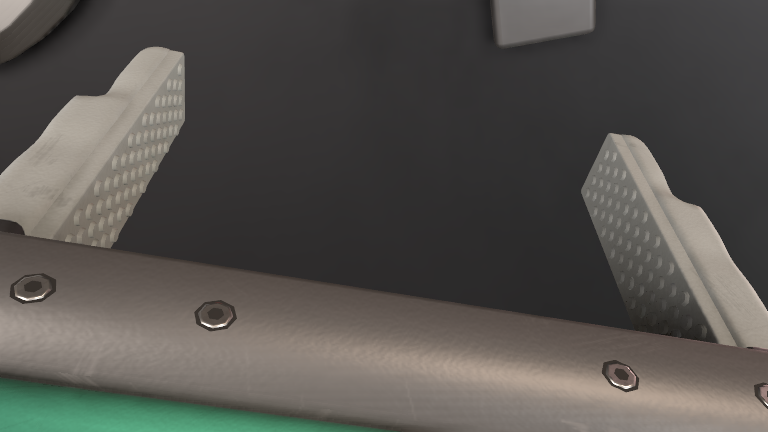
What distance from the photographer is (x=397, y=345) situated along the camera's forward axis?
0.07 m

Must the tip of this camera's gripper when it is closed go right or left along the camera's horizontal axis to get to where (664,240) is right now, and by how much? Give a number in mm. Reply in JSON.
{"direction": "right", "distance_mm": 55}

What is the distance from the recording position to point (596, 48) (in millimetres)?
242

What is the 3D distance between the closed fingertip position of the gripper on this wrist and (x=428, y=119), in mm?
104

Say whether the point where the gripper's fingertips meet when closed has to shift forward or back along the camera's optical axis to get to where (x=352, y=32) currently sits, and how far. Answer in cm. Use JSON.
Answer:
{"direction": "forward", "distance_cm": 7.8}

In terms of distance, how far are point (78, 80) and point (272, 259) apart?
122 mm

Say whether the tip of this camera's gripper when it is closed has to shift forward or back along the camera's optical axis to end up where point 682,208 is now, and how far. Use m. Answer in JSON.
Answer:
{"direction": "back", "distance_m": 0.027}

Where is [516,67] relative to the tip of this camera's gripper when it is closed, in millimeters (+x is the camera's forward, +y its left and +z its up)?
(85, -51, 36)

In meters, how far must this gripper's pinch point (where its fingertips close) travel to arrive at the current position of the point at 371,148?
0.11

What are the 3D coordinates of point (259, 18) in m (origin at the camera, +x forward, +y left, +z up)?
(0.239, 0.049, 0.077)

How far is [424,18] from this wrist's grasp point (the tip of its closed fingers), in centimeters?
9.2

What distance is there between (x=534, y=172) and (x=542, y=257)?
53 mm

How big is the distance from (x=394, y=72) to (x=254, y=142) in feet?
0.23

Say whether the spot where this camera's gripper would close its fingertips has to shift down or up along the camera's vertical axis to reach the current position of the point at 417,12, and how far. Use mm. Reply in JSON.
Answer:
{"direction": "up", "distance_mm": 54}

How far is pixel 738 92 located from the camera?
0.827 feet

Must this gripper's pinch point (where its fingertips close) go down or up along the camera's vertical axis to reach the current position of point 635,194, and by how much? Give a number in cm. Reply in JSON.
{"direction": "down", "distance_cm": 1.9}

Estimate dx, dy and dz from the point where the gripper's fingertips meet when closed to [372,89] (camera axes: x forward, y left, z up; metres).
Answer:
(0.093, 0.008, 0.029)

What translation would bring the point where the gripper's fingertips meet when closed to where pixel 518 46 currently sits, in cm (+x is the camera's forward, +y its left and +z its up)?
(8.0, -5.0, 4.3)

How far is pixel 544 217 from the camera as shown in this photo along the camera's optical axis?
0.29 m

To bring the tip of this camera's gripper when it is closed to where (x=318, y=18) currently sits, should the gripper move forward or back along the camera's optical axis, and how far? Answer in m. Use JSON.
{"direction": "forward", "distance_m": 0.075}
